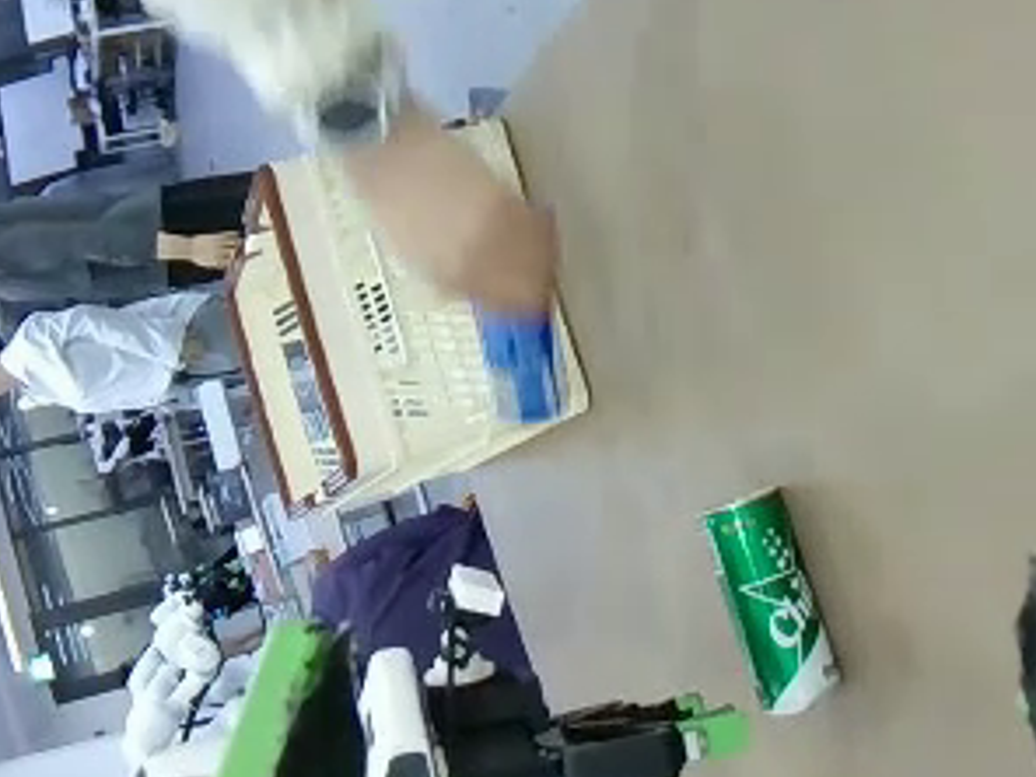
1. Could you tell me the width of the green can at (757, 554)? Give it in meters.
about 0.054 meters
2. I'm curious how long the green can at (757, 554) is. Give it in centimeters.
about 13.6 centimeters
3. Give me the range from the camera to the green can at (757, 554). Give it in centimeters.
about 74.8 centimeters
